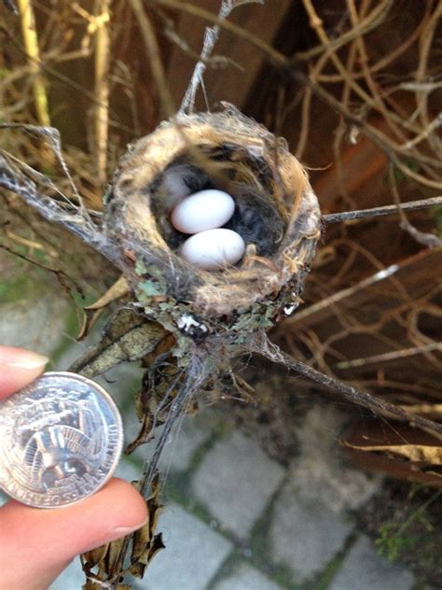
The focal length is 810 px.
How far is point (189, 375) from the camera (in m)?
0.148
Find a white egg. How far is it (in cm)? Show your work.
Pixel: (202, 211)
Edges: (172, 222), (233, 201)
Size in the image = sqrt((233 - 172)^2 + (222 - 201)^2) = 65 px
Actual size ≈ 1.3 cm
Depth = focal length * actual size / size in the image = 810 * 1.3 / 65 = 16.2 cm
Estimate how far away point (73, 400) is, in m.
0.152
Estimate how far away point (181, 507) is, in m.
0.248
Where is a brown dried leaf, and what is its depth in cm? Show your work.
Pixel: (147, 535)
Edges: (138, 577), (158, 474)
Size in the image = sqrt((158 - 138)^2 + (577 - 474)^2) = 105 px
Actual size ≈ 2.0 cm
Depth = focal length * actual size / size in the image = 810 * 2.0 / 105 = 15.4 cm
